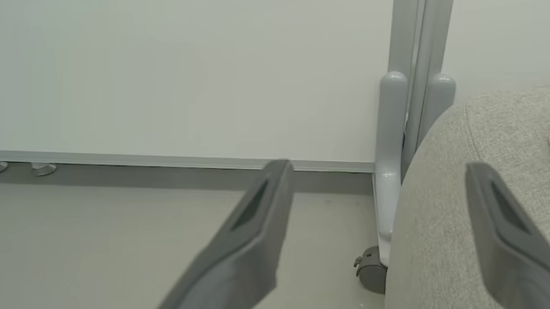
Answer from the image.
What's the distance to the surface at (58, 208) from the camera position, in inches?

29.8 in

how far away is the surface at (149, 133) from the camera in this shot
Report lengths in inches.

27.7 in

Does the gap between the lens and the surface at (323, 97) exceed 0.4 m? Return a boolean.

True

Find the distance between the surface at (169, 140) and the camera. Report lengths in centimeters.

70.5 cm

